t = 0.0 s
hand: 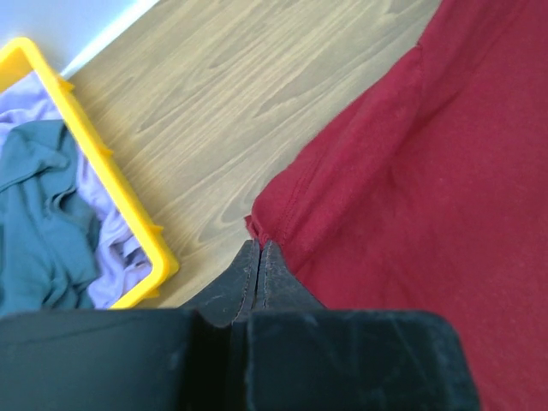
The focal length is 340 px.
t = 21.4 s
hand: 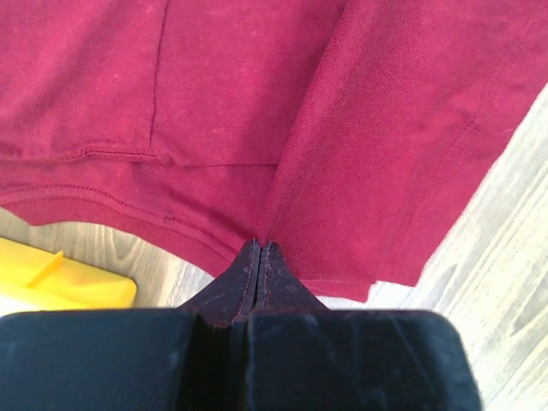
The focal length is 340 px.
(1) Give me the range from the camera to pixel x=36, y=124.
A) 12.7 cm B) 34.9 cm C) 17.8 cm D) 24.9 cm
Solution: C) 17.8 cm
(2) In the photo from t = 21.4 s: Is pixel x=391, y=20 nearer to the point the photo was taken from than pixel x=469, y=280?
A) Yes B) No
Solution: A) Yes
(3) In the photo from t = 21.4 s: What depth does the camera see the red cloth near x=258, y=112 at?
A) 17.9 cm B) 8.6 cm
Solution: A) 17.9 cm
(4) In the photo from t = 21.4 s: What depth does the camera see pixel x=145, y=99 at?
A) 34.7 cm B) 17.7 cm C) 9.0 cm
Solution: B) 17.7 cm
